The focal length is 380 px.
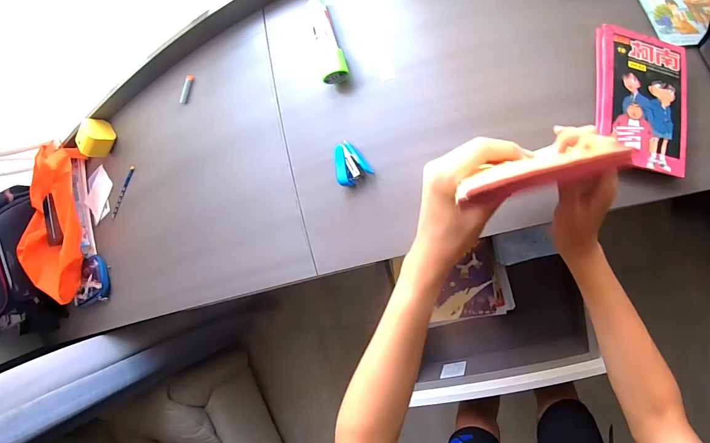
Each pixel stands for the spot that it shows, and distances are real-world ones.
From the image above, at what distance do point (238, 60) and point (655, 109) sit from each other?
0.649 m

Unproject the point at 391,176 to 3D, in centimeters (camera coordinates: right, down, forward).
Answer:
(5.0, -6.4, 52.8)

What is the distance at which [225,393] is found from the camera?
136.2 centimetres

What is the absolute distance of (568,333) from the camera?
680mm

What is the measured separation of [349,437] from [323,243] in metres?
0.285

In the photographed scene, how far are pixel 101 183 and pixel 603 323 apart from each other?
103.5 cm

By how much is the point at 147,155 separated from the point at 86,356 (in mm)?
570

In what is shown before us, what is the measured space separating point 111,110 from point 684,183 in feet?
3.653

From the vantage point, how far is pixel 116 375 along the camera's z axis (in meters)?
0.794

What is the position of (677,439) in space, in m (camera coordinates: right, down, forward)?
(0.302, 0.200, 0.216)

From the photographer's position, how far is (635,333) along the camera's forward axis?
12.05 inches

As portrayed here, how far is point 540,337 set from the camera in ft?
2.318

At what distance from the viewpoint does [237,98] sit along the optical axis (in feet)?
2.020

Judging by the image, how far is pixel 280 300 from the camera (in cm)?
153.0

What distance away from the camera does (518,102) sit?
1.607ft

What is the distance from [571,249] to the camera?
0.329 metres

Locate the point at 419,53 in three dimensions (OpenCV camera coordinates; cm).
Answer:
(8.6, -25.3, 52.3)
